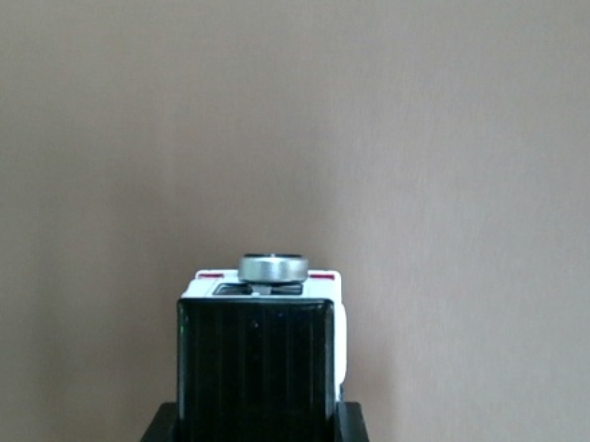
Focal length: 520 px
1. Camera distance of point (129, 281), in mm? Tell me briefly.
That's 188 mm.
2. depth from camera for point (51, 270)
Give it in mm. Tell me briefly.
189 mm.
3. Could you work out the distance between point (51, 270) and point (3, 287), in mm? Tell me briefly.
My estimate is 19 mm.
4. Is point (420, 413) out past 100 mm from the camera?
yes
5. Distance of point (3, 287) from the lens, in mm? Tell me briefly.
I'd estimate 190 mm.
